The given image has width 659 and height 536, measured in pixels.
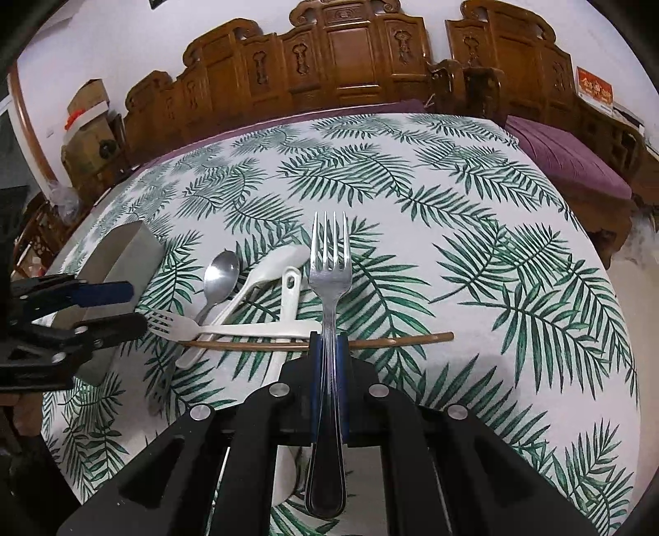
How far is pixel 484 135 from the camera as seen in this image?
0.358m

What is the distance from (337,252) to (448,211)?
0.150 m

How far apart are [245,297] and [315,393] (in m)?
0.148

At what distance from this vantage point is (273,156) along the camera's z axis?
1.347 feet

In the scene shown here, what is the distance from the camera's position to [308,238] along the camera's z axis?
24.2cm

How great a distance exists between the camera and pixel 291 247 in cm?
22.1

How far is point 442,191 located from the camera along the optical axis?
0.258 m

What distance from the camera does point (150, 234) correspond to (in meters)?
0.256

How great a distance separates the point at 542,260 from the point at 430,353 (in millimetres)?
148

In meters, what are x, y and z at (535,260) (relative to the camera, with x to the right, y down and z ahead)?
(0.188, -0.016, 0.174)

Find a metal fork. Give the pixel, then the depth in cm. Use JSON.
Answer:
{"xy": [330, 280], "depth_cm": 15.1}

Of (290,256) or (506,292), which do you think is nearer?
(506,292)

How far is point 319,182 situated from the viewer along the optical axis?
312 mm

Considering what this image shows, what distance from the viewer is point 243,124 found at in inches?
44.94

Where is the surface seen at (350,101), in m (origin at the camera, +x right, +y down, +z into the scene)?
(0.104, -0.819, 0.966)

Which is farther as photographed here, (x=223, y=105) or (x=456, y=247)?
(x=223, y=105)

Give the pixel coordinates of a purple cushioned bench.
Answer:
(569,161)

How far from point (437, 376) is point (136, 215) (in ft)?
1.948
